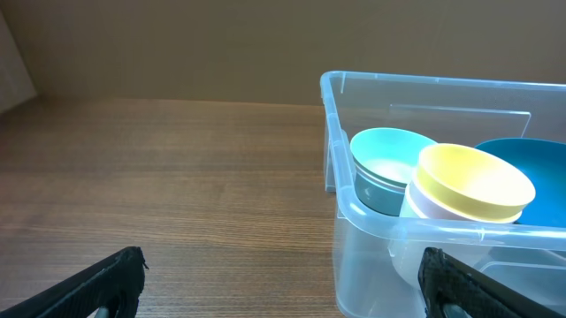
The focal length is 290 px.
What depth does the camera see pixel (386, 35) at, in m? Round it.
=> 0.54 m
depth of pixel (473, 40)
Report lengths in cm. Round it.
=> 54 cm
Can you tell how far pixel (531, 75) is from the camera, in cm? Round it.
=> 57 cm
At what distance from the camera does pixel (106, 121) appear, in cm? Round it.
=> 53 cm
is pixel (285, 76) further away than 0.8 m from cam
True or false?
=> false
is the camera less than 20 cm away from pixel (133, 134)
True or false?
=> false
